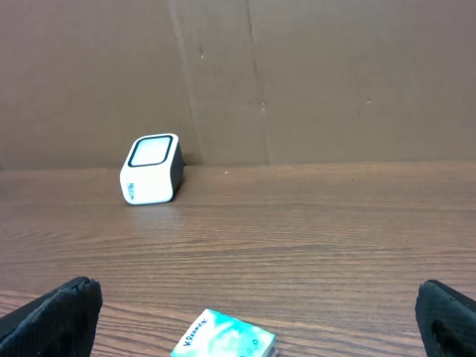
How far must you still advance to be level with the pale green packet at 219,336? 11.4cm
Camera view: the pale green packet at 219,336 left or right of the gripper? left
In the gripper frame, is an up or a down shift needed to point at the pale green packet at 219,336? down
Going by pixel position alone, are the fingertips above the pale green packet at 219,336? yes
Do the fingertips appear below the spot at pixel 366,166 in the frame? yes
